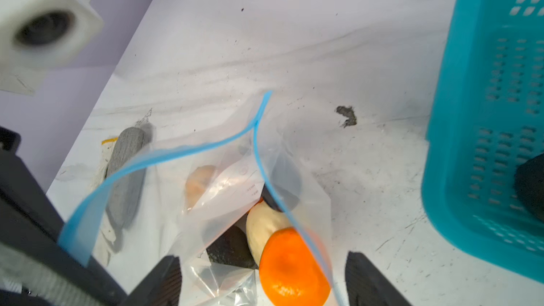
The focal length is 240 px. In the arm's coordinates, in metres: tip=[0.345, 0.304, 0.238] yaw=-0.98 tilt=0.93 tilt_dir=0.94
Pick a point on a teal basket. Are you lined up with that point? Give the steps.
Teal basket: at (524, 92)
Spot straight below the gripper: (338, 243)
Offset right in the image ≈ 0.200 m
Offset up in the image ≈ 0.131 m
Image right, in the arm's axes = (cos(yaw), sin(yaw)) = (cos(-0.98), sin(-0.98)) = (0.557, -0.830)
Image up, in the arm's axes = (-sin(yaw), cos(yaw)) = (0.830, 0.557)
Move = offset right × image right + offset up × image up = 0.200 × (0.557, -0.830) + 0.131 × (0.830, 0.557) = (0.220, -0.093) m
Target = tip + move = (0.345, 0.304) + (0.220, -0.093) = (0.565, 0.211) m
Distance to move = √(0.220² + (-0.093)²) = 0.239 m
Lined up (within 0.02 m)? 0.239 ≥ 0.02, so no
